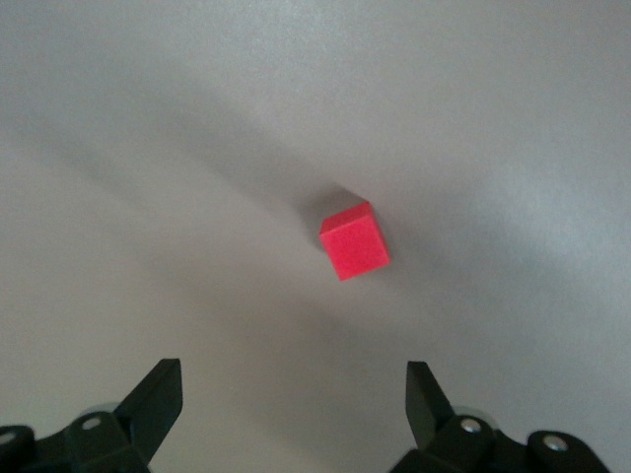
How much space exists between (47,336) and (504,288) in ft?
1.09

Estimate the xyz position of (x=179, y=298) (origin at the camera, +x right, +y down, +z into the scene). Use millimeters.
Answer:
(-97, 40, 267)

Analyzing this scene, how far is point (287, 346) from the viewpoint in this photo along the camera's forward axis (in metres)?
0.27

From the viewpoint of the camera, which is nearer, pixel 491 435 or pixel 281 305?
pixel 491 435

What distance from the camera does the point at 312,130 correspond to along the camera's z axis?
223 mm

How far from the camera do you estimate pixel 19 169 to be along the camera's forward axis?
0.25 metres

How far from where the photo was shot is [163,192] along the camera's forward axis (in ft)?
0.80

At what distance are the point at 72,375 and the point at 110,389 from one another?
1.27 inches

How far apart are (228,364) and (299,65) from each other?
20.9 centimetres

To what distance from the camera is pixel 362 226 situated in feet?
0.70

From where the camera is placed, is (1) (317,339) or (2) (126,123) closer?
(2) (126,123)

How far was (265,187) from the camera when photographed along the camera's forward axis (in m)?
0.23

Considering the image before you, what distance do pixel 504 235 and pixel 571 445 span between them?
158 millimetres

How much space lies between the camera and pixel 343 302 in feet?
0.84

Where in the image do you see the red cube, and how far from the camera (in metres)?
(355, 242), 0.217 metres

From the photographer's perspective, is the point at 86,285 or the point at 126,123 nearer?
the point at 126,123

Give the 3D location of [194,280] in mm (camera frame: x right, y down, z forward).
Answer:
(-85, 27, 262)

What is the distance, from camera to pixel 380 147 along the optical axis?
0.22 metres
